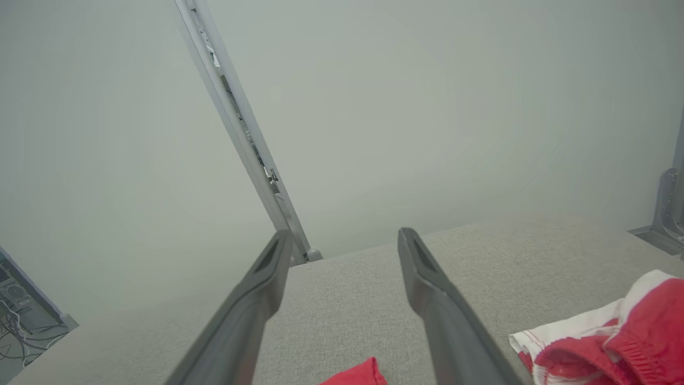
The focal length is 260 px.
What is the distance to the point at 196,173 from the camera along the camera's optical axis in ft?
2.358

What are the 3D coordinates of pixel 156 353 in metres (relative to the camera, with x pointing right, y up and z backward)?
(-0.274, -0.208, -0.379)

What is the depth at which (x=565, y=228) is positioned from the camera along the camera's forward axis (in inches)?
14.34

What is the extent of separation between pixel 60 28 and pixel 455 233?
39.99 inches

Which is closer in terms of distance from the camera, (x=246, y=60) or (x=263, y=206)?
(x=246, y=60)

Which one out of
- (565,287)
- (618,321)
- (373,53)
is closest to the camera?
(618,321)

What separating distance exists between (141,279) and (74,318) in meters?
0.451

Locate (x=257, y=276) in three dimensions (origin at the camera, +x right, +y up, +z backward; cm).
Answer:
(-2.7, -2.1, -8.5)

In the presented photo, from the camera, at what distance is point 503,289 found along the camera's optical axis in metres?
0.292

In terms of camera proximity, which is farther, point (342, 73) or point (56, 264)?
point (56, 264)

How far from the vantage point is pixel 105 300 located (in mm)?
944

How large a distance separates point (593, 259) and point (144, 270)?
3.689ft

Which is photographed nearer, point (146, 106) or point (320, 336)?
point (320, 336)

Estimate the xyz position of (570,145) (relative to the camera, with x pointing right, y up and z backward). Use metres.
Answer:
(0.539, 0.158, -0.609)

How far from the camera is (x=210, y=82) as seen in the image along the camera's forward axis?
2.045ft

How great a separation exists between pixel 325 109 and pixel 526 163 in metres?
0.506

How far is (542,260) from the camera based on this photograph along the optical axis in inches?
12.46

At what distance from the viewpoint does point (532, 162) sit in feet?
2.077

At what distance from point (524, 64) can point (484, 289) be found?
528 millimetres

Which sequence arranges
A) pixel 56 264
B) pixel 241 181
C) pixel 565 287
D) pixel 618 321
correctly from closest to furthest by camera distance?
pixel 618 321, pixel 565 287, pixel 241 181, pixel 56 264

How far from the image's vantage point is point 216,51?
23.60 inches

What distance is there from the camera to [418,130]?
63.0cm

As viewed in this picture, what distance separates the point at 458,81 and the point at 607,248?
0.438 metres
